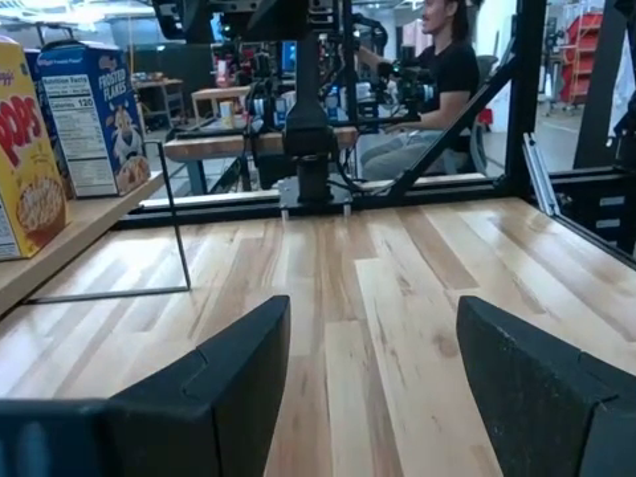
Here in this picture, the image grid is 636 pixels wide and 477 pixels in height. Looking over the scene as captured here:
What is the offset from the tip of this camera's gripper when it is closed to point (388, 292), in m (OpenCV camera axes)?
(0.065, 0.041, 0.376)

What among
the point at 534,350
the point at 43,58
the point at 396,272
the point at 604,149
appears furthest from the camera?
the point at 604,149

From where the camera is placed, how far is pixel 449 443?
286 mm

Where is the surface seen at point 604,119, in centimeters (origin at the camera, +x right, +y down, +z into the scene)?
(217.0, -89.8, 311.1)

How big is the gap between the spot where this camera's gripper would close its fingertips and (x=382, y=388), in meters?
0.257

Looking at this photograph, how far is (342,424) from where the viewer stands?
12.33 inches

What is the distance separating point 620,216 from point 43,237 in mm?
878

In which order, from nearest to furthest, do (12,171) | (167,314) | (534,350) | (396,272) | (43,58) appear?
(534,350), (12,171), (43,58), (167,314), (396,272)

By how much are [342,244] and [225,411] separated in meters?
0.566

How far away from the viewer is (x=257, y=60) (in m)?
1.916

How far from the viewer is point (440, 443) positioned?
0.287 meters

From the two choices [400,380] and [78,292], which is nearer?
[400,380]

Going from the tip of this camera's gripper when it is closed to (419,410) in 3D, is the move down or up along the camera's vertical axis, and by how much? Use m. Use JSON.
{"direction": "down", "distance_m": 0.109}

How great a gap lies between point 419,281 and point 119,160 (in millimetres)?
338

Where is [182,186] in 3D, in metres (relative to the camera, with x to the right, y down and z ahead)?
(-0.766, -0.297, 2.477)

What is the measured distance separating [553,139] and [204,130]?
340.1cm

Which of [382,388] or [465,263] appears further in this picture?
[465,263]

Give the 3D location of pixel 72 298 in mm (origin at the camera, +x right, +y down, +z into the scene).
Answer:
(-302, 74, 541)

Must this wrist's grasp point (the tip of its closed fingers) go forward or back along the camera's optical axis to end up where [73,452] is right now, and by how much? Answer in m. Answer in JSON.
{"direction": "back", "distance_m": 0.071}

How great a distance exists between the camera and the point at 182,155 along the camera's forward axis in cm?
178.8

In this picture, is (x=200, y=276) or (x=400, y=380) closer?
(x=400, y=380)

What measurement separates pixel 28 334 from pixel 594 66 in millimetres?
3915

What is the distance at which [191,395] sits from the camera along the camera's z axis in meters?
0.060

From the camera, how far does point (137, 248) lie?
684 mm

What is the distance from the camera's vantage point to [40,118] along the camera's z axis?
11.60 inches

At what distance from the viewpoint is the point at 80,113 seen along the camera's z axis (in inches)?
14.01

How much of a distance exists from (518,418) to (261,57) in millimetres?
2032
